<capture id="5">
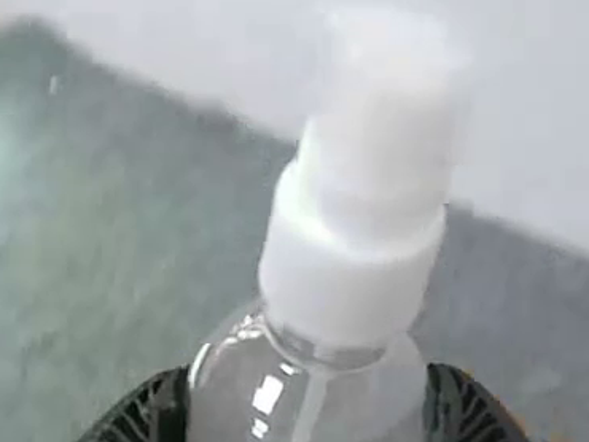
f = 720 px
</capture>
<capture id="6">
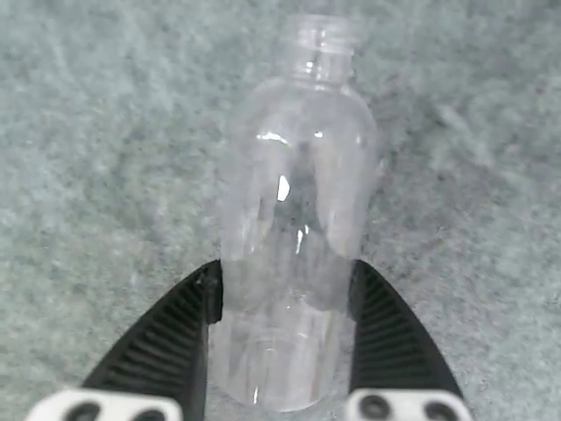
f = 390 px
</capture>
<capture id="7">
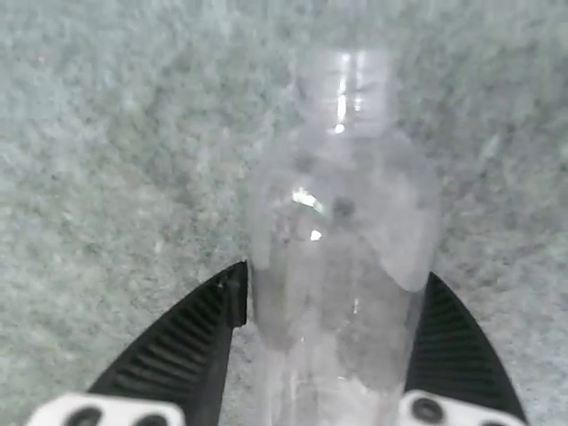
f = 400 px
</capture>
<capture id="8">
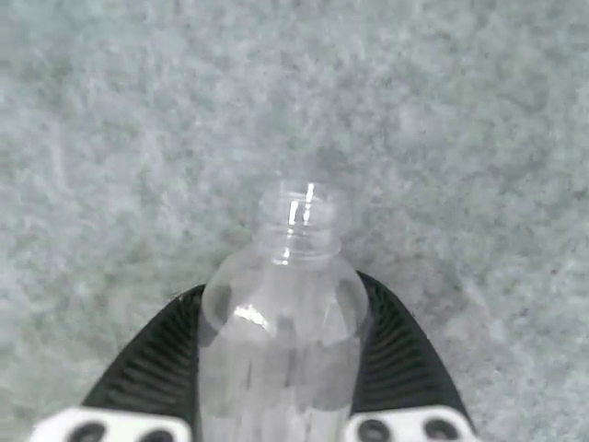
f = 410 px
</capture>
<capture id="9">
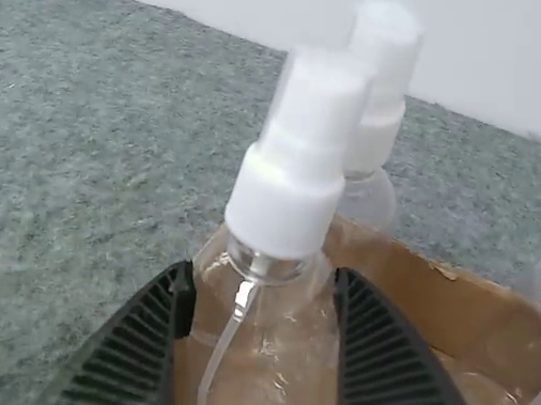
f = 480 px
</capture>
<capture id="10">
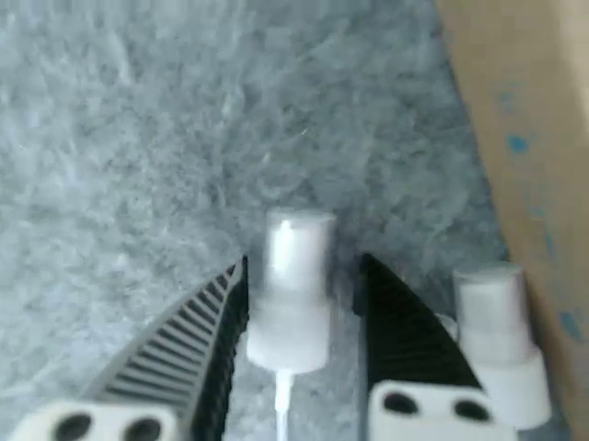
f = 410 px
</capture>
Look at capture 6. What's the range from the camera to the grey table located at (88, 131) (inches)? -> approx. 5.0 in
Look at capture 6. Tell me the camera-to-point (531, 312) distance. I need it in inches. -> approx. 6.1 in
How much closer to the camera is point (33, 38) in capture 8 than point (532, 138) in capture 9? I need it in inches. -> 12.4 in
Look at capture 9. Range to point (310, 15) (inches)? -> approx. 17.0 in
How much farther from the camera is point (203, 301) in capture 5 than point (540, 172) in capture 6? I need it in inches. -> 13.2 in
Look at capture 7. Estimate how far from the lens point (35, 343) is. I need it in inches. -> approx. 5.6 in
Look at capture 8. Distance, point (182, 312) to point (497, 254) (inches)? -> approx. 3.8 in
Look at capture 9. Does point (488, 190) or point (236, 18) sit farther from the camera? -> point (236, 18)
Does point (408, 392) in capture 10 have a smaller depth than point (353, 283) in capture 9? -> yes
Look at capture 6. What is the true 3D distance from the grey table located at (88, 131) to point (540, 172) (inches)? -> approx. 6.0 in
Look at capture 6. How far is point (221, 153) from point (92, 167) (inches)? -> approx. 1.7 in
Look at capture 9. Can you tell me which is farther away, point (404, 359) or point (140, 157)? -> point (140, 157)
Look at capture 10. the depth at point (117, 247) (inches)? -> approx. 4.8 in
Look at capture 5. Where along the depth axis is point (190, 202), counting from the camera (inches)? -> approx. 21.5 in
